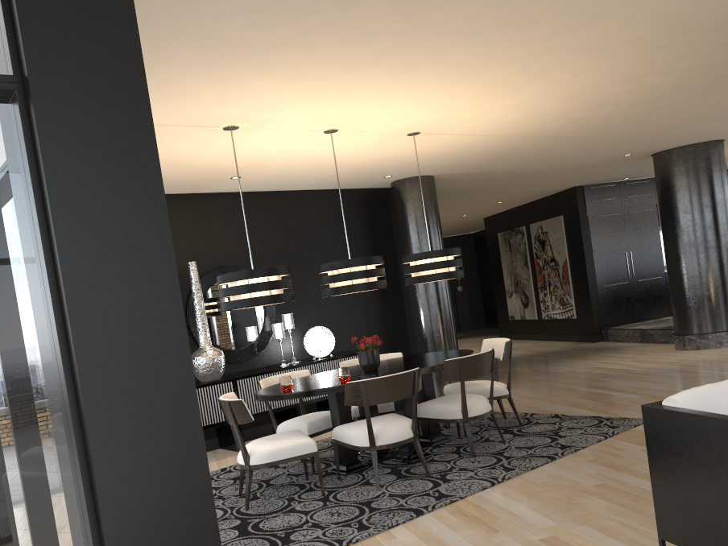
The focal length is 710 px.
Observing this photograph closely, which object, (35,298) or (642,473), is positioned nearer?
(35,298)

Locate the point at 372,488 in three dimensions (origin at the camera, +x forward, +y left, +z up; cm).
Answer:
(495, -6, -153)

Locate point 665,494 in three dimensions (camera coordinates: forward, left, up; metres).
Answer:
(2.86, -1.24, -0.91)

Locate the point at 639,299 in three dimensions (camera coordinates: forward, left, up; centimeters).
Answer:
(1259, -487, -47)

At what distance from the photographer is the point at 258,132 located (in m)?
5.57

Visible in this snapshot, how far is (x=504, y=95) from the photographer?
5567 millimetres

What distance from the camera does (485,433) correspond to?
6190 mm

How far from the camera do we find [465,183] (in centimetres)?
1004

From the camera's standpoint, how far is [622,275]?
1253cm

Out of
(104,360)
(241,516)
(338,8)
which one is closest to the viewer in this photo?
(104,360)

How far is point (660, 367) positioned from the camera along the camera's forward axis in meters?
8.55

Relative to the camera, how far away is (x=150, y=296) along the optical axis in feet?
6.27

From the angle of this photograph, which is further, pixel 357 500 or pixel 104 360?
pixel 357 500

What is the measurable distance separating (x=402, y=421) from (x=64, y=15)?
152 inches

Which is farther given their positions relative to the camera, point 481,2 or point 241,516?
point 241,516

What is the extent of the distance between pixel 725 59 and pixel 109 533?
5520mm

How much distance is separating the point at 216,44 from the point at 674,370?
6639 millimetres

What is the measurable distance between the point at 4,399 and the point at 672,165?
955cm

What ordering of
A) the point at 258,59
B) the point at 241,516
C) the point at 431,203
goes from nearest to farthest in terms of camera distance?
the point at 258,59, the point at 241,516, the point at 431,203

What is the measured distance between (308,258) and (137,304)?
659 centimetres

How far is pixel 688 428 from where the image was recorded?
2683 millimetres

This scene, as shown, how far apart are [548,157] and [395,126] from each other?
3.47m

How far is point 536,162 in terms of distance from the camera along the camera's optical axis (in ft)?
29.9
